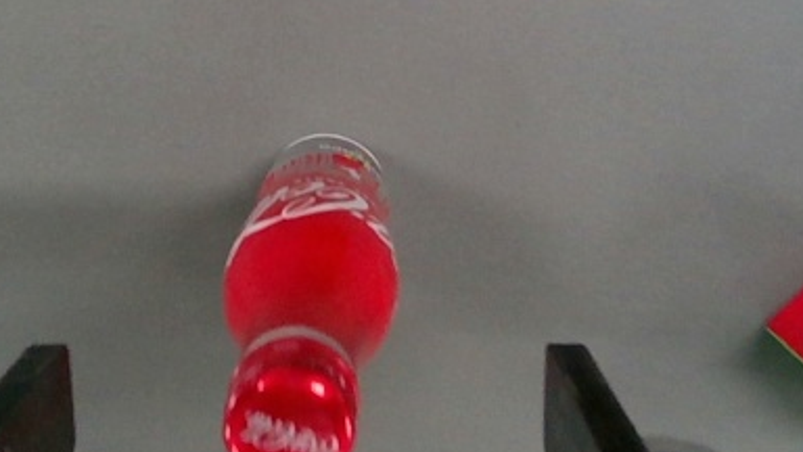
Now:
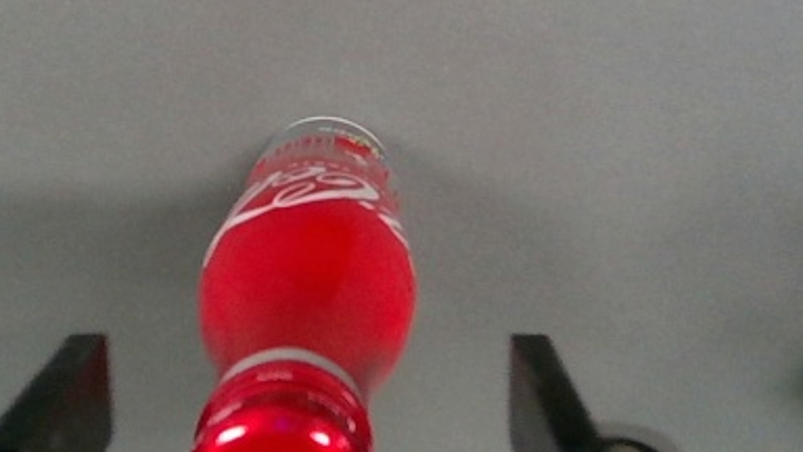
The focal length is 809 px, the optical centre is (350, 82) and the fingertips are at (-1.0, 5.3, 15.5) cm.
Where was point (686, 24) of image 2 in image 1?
[637, 48]
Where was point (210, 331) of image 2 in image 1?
[234, 314]
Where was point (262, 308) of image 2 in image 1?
[274, 297]
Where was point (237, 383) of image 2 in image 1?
[258, 353]
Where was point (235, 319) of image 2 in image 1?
[253, 305]
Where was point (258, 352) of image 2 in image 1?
[273, 330]
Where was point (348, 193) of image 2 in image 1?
[342, 205]
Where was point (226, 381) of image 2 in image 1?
[250, 352]
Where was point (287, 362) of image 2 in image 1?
[296, 337]
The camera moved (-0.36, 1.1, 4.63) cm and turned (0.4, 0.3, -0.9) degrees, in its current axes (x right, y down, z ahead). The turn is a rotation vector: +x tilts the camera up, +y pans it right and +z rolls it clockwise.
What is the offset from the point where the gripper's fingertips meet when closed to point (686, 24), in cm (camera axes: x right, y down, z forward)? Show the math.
Same point in image 1: (637, 48)
Lens distortion: small
With the camera's turn undone = (637, 48) rotated by (-0.4, -0.3, 0.9) degrees = (633, 58)
Disparity in x = 633 - 686 = -53 px
Pixels from centre = 633 - 350 = 283 px
Depth = (focal length * move right - pixels from centre * move ahead) / disparity = (809 * (-0.36) - 283 * 4.63) / (-53) = (-291.24 - 1310.29) / (-53) = -1601.53 / (-53) = 30.2 cm
Right of the camera = (x - centre x) * depth / focal length = (686 - 350) * 30.2 / 809 = 12.5 cm
Down from the camera = (y - centre y) * depth / focal length = (24 - 82) * 30.2 / 809 = -2.2 cm
Offset = (right, down, depth) - fingertips = (12.5, -2.2, 30.2) - (-1.0, 5.3, 15.5) = (13.5, -7.5, 14.7) cm
Between the fingers? no
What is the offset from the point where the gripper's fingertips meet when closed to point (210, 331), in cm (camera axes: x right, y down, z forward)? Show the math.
Same point in image 1: (234, 314)
Lens distortion: small, but the point shifts too little to triangulate reliably
Depth ~ 17.7 cm
Right of the camera = (x - centre x) * depth / focal length = (210 - 350) * 17.7 / 809 = -3.1 cm
Down from the camera = (y - centre y) * depth / focal length = (331 - 82) * 17.7 / 809 = 5.4 cm
Offset = (right, down, depth) - fingertips = (-3.1, 5.4, 17.7) - (-1.0, 5.3, 15.5) = (-2.1, 0.1, 2.2) cm
Between the fingers? no
